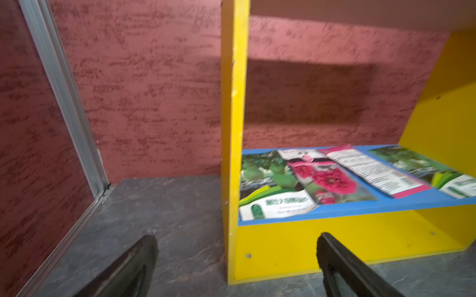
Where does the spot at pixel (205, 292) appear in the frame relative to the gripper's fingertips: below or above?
Below
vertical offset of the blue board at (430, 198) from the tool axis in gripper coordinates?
Down 10.9 cm
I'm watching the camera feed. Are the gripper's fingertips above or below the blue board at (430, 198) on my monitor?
Below
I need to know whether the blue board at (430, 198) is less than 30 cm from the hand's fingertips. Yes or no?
No
